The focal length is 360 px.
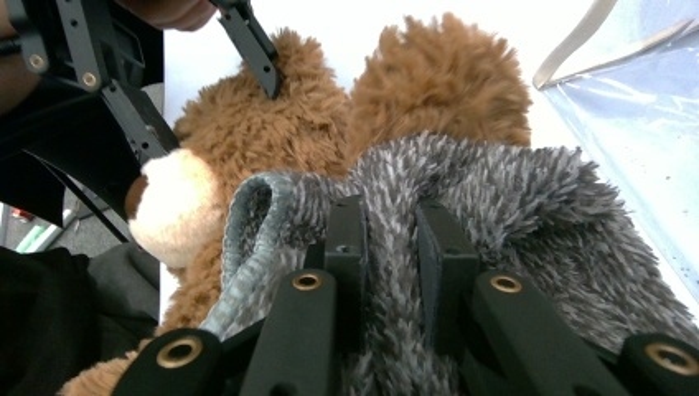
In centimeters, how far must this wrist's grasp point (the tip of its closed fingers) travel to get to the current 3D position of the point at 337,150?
5.0

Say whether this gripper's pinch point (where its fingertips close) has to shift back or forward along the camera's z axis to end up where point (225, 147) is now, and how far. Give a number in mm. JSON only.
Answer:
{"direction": "forward", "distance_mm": 35}

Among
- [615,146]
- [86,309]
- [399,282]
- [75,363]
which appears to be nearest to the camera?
[399,282]

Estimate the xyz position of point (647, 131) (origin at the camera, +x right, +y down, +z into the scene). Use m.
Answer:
(0.185, -0.041, 0.221)

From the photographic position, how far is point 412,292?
0.275 ft

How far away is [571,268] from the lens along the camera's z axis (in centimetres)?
9.7

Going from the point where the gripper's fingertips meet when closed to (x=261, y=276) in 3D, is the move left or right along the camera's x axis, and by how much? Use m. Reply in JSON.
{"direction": "left", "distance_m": 0.031}

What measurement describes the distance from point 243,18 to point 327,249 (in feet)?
0.416

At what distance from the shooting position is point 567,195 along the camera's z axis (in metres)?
0.101

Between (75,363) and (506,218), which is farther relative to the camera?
(75,363)

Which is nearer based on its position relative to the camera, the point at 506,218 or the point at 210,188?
the point at 506,218

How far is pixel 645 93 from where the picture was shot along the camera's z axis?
0.235m

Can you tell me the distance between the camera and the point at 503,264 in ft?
0.324

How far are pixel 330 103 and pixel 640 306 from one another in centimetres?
12.8

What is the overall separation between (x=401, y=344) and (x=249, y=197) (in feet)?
0.201

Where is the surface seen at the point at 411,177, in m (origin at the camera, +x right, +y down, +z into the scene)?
(0.019, -0.006, 0.111)

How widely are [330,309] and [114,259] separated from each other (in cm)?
38.5

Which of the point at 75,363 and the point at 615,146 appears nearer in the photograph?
the point at 615,146

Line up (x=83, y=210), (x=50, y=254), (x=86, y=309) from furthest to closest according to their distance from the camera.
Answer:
(x=83, y=210)
(x=50, y=254)
(x=86, y=309)

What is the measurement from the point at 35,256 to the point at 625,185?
48.2cm

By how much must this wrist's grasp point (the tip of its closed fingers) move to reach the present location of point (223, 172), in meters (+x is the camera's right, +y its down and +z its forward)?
(-0.060, -0.017, 0.034)

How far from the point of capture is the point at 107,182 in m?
0.451

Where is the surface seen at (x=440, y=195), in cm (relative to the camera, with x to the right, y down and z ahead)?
(2.9, -0.1, 11.4)

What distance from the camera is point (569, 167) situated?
10.2cm

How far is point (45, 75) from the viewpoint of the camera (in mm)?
151

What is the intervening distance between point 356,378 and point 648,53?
30.7 cm

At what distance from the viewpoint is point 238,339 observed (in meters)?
0.065
